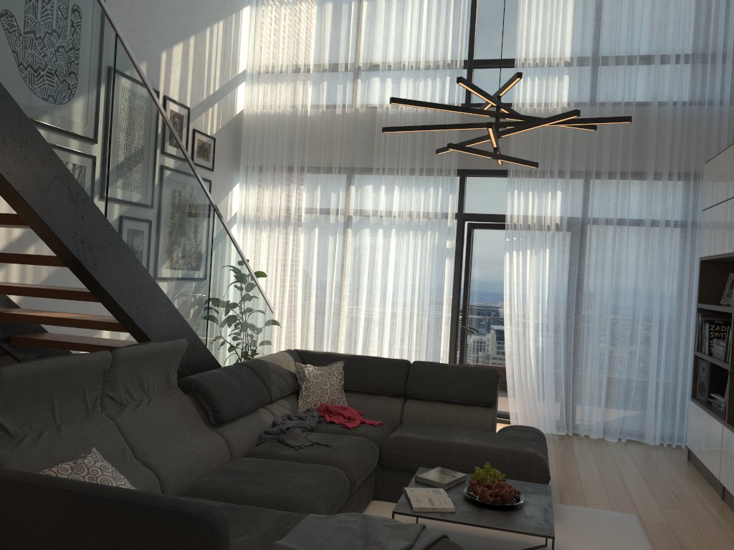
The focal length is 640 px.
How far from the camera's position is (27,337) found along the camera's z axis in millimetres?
3962

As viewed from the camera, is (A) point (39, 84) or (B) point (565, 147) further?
(B) point (565, 147)

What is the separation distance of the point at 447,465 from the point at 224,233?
2052 mm

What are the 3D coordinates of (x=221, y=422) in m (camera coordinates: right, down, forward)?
(-0.79, 0.80, 3.45)

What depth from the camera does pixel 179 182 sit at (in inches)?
144

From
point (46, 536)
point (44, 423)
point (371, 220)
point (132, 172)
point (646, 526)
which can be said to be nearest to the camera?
point (46, 536)

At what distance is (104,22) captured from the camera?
9.71ft

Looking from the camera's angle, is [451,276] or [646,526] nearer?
[646,526]

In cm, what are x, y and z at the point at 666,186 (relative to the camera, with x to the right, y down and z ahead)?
(268, -79, 568)

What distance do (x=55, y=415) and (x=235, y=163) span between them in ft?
15.0

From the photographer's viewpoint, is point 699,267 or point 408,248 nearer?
point 699,267

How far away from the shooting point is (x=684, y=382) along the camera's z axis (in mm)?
5660

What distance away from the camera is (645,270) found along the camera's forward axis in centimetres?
572

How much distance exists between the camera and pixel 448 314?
6.15m

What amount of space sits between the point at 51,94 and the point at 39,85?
0.23 feet

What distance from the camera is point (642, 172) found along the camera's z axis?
583 cm

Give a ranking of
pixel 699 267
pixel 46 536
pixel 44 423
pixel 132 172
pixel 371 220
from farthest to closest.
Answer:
pixel 371 220 > pixel 699 267 > pixel 132 172 > pixel 44 423 > pixel 46 536

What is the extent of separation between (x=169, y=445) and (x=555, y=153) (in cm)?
437

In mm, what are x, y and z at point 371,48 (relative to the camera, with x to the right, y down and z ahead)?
(48, -2331, 6530)

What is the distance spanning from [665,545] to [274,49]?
566 cm

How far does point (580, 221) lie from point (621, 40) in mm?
1695

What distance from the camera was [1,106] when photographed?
2.38 meters

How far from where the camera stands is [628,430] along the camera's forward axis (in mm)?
5820
